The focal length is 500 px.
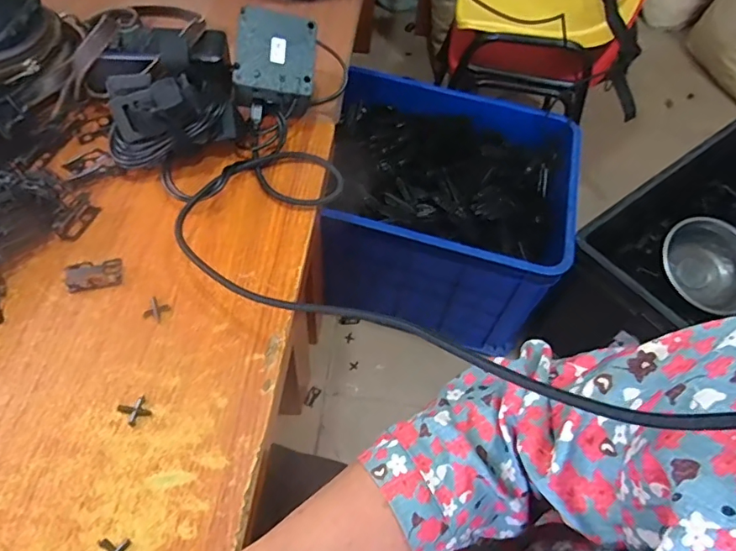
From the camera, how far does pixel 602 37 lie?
1.002 metres

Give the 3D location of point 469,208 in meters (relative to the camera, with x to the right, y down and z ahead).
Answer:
(0.193, -0.127, 0.946)

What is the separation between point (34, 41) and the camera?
46.8cm

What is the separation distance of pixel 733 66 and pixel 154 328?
2.019 metres

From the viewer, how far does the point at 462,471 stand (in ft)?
0.927

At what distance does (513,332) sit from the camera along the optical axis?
0.997m

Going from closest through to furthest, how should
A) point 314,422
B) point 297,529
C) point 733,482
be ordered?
point 733,482 < point 297,529 < point 314,422

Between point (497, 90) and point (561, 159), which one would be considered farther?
point (497, 90)

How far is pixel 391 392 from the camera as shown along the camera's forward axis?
976 millimetres

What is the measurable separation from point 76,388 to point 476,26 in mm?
995

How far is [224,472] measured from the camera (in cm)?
30.9

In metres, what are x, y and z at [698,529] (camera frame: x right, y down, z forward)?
(0.113, 0.087, 0.170)

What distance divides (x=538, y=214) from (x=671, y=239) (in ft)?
1.267

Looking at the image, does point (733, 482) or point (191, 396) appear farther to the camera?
point (191, 396)

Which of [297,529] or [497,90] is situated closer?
[297,529]

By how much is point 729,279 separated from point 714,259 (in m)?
0.057

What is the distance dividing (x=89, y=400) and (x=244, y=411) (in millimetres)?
102

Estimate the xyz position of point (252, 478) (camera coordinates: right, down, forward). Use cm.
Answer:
(-7.2, 12.6, 30.9)

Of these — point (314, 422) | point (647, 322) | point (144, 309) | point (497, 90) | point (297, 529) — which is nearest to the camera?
point (297, 529)

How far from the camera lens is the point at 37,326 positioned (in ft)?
1.173

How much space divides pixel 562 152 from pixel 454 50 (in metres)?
0.332

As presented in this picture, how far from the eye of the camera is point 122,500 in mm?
297

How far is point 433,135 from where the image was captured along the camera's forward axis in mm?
1006
